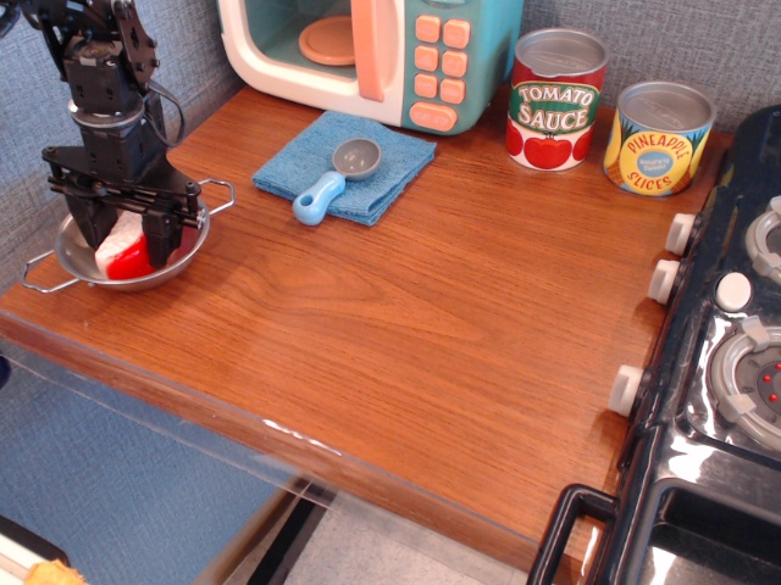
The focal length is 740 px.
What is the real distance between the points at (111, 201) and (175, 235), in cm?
4.6
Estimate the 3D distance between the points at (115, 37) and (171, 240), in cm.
13.5
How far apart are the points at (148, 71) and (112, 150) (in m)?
0.050
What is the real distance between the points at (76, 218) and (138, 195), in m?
0.045
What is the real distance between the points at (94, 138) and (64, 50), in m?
0.050
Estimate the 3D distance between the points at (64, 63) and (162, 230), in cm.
10.9
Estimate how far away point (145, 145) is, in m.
0.451
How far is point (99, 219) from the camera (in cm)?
48.8
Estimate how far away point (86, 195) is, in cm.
46.6
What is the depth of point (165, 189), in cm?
44.6
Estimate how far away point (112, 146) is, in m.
0.429
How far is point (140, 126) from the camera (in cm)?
43.9
